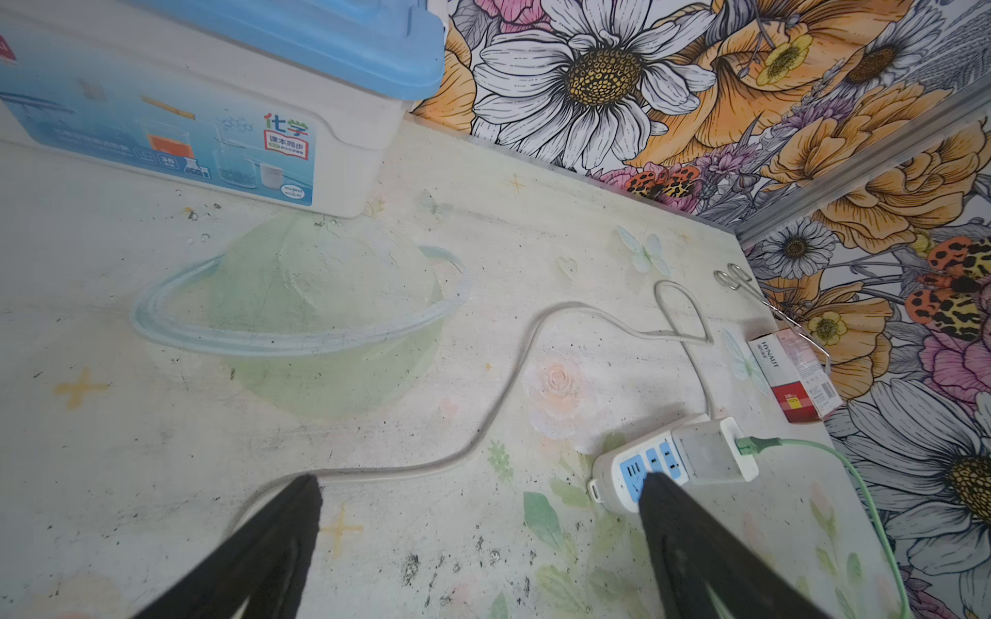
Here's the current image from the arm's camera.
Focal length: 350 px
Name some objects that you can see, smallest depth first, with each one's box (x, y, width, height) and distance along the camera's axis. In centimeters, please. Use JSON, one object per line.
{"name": "plastic storage box", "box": [0, 0, 447, 217], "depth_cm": 23.2}
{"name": "green cable", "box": [736, 437, 176, 182], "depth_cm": 34.1}
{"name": "white power strip", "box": [587, 415, 171, 99], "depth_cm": 36.7}
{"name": "red and white box", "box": [748, 329, 95, 94], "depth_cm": 54.5}
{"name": "metal scissors", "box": [713, 263, 119, 112], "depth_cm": 68.5}

